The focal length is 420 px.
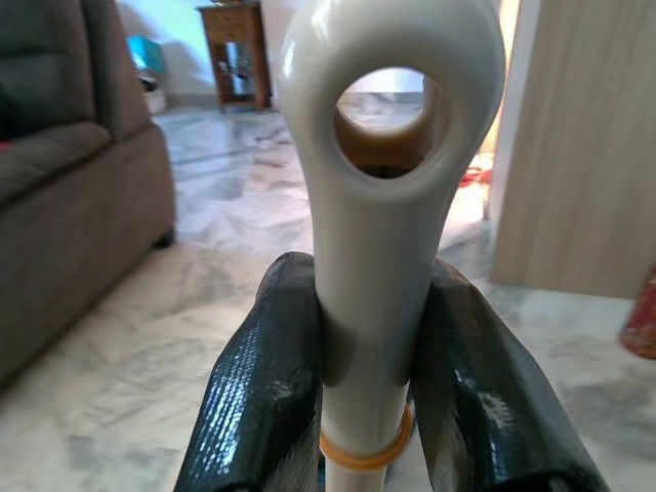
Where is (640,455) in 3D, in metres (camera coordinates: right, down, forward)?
(0.609, 0.418, 0.830)

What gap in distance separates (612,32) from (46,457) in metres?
1.503

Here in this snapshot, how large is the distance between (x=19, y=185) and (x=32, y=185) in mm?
32

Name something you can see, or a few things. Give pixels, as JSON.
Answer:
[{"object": "cream plastic broom handle", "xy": [382, 206]}]

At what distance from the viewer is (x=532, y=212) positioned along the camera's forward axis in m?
1.119

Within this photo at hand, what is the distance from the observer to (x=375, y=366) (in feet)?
0.261

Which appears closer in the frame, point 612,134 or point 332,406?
point 332,406

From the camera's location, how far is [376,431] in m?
0.096

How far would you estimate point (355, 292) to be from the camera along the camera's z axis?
69 mm

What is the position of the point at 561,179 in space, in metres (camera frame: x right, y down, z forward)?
(0.579, -0.163, 1.055)

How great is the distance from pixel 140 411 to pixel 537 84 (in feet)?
3.894

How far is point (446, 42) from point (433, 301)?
1.88 inches

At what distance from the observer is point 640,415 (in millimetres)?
890

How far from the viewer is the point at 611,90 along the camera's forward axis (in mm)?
936

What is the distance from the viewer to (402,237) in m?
0.063

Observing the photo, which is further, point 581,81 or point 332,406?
point 581,81

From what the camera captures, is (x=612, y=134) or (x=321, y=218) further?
(x=612, y=134)

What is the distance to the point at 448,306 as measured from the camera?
7.5cm
